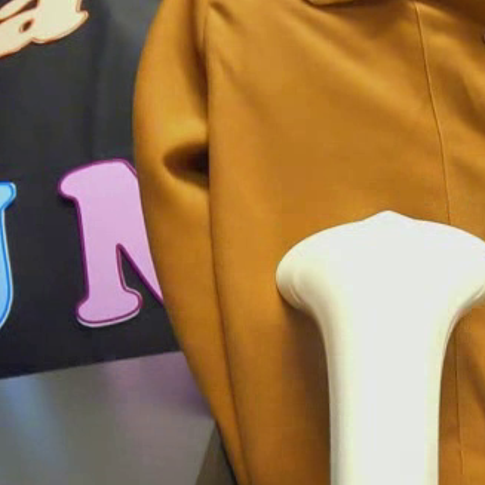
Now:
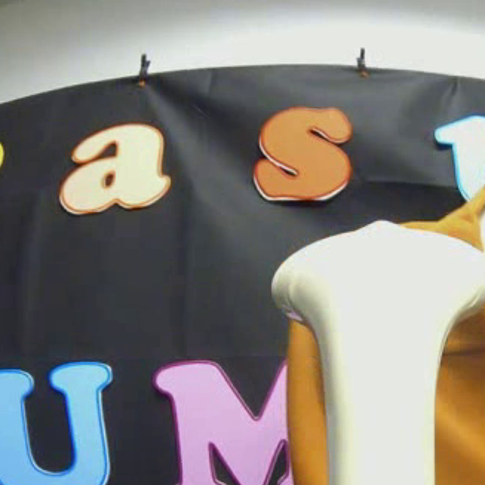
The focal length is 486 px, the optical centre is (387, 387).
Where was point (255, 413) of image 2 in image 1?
hidden
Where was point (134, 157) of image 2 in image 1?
[53, 4]
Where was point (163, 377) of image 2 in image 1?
[68, 182]
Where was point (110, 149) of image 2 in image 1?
[31, 4]
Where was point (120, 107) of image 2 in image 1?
out of view
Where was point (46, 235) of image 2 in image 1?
out of view
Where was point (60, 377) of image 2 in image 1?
out of view
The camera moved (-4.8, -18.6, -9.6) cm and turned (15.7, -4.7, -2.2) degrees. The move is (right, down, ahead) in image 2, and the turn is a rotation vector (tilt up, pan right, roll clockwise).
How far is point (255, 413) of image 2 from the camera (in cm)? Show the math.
Match in image 1: hidden, so can't triangulate
Depth ≈ 87.8 cm
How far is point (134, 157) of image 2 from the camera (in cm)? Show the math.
Match in image 1: (53, 4)
Lens distortion: too large to triangulate
Depth ≈ 79.4 cm
